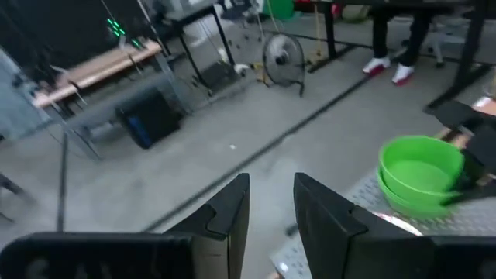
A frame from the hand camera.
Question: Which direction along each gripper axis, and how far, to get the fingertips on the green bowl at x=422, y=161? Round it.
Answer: Right: 29 cm, down: 12 cm, forward: 30 cm

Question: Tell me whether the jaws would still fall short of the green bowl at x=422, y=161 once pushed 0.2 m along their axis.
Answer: Yes

